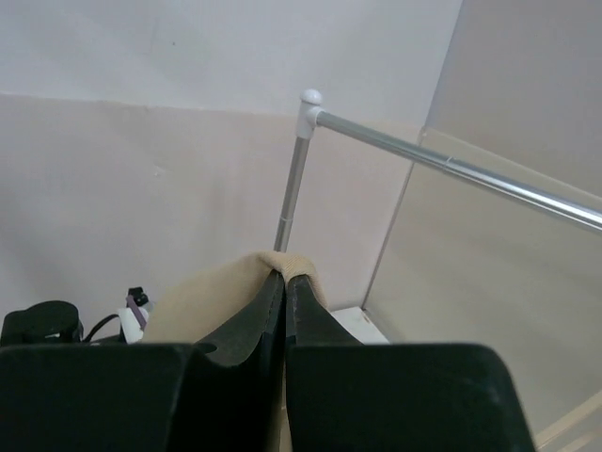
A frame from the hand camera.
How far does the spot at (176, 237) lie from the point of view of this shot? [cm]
~74.3 cm
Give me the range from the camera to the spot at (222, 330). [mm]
~87 mm
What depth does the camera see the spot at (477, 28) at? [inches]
~30.8 in
